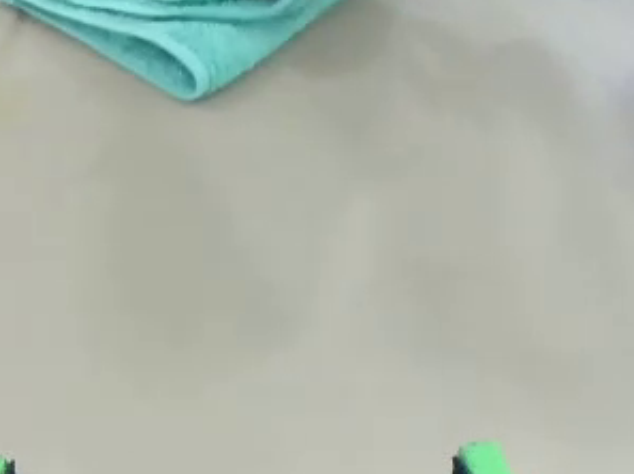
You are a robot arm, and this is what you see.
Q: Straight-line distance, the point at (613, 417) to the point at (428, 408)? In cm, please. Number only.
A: 8.8
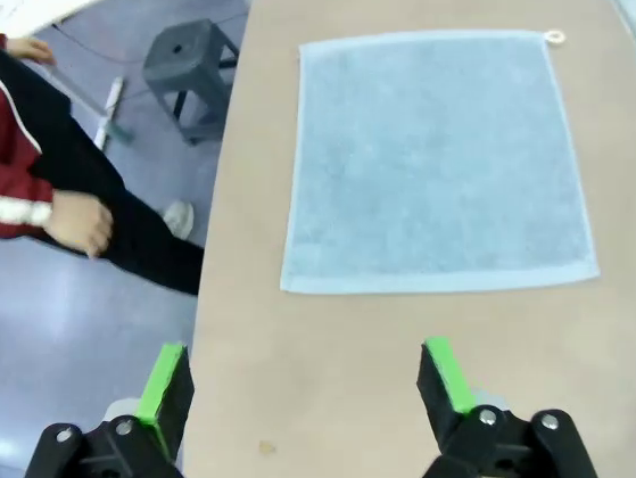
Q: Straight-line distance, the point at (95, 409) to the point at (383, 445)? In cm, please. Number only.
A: 152.6
